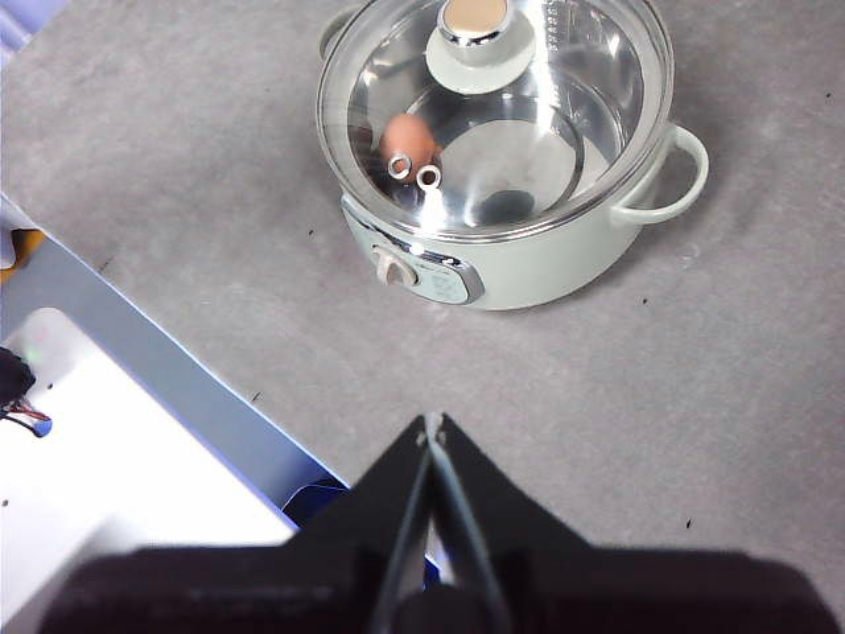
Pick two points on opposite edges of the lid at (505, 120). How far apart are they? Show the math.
Physical size ≈ 23.2 cm
Opposite edges: (318, 120), (664, 120)
Size in pixels = 664 - 318 = 346 px
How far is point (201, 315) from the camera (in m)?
0.544
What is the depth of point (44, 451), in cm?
51.7
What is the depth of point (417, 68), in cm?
48.4
